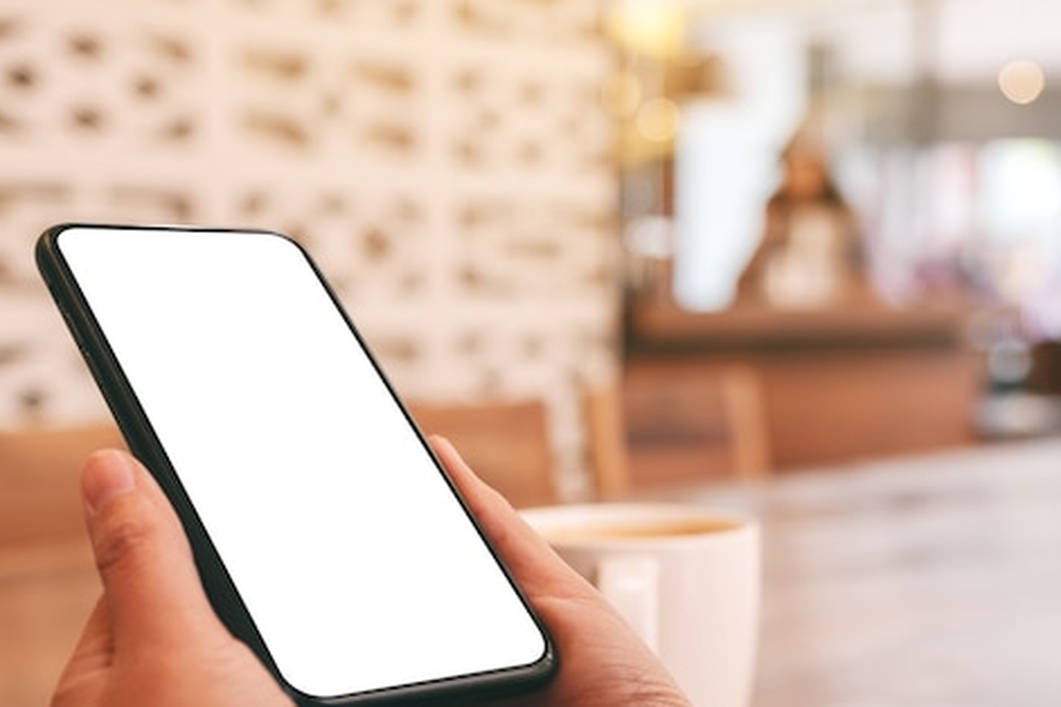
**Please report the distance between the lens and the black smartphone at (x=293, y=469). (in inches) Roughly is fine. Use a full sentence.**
Measured from the camera, the black smartphone at (x=293, y=469) is 24 inches away.

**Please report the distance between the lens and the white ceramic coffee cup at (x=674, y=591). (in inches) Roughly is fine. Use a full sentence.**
Measured from the camera, the white ceramic coffee cup at (x=674, y=591) is 27 inches away.

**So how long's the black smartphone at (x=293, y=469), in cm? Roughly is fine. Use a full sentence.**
The real-world length of the black smartphone at (x=293, y=469) comes to approximately 16 centimeters.

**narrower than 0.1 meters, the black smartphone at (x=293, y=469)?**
yep

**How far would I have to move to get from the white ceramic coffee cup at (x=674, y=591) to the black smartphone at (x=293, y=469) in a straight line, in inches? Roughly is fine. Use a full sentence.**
Taking depth into account, the white ceramic coffee cup at (x=674, y=591) and the black smartphone at (x=293, y=469) are 5 inches apart.

